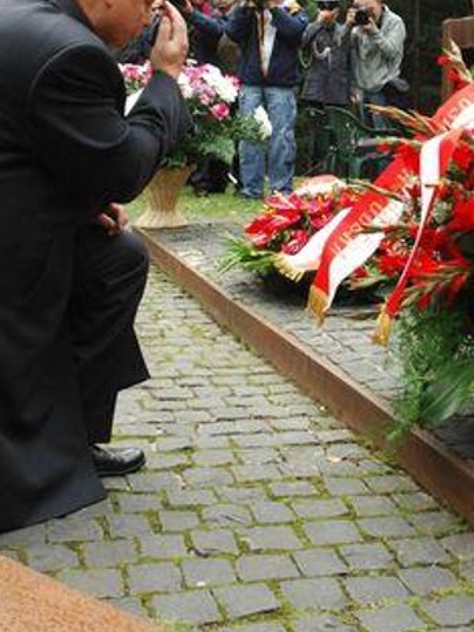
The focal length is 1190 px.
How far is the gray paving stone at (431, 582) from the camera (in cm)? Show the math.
Endpoints: (400, 580), (455, 575)
True size: about 14.4 cm
Apparent size = sqrt((455 - 400)^2 + (580 - 575)^2) = 55 px
Depth = focal length * true size / apparent size = 1190 * 14.4 / 55 = 311.6 cm
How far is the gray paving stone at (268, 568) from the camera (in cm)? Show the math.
Endpoints: (236, 569), (296, 565)
True size: about 16.1 cm
Apparent size = sqrt((296 - 236)^2 + (569 - 565)^2) = 60 px
Depth = focal length * true size / apparent size = 1190 * 16.1 / 60 = 319.3 cm
